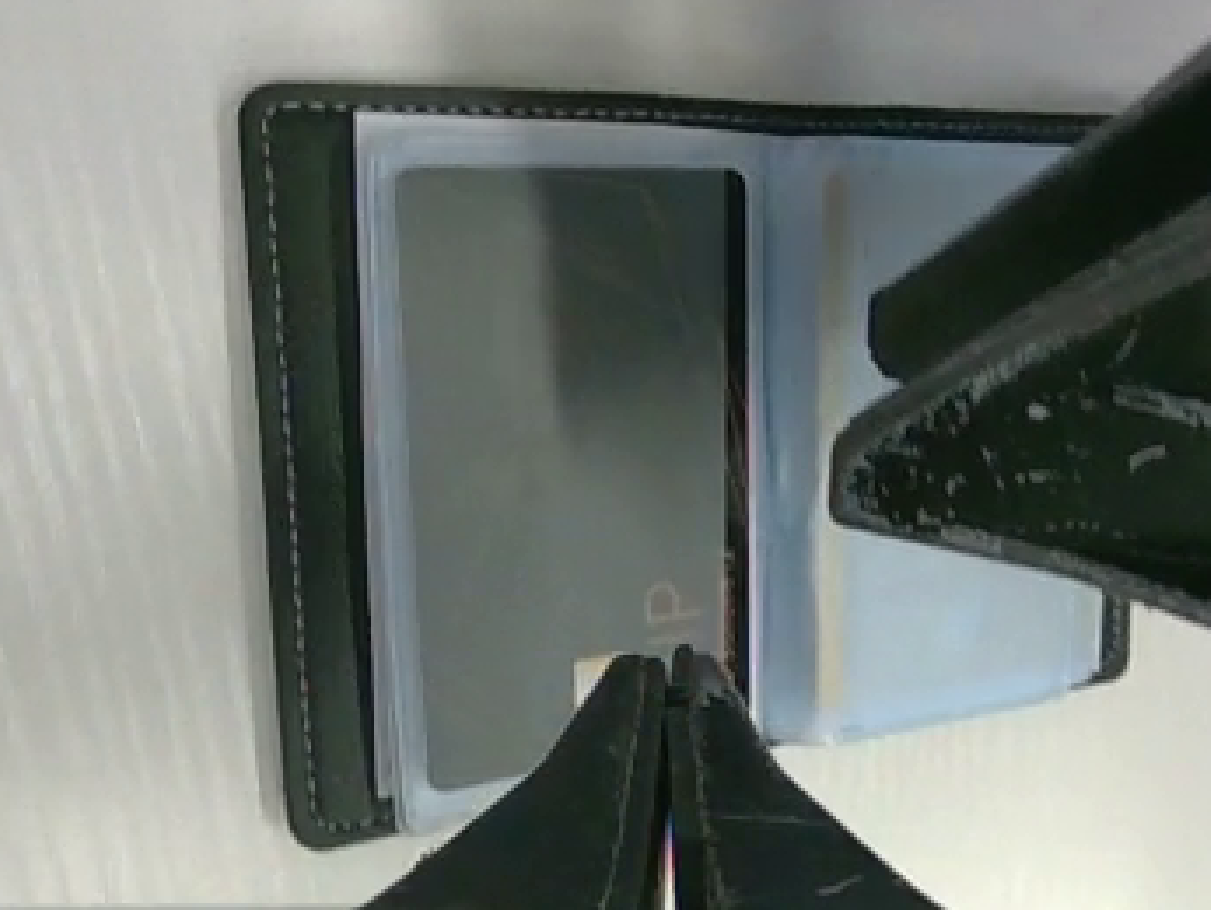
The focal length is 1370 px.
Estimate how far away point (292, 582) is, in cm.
18.7
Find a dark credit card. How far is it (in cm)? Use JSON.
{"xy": [565, 292], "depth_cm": 19.3}
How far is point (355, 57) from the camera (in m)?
0.18
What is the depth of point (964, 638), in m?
0.23
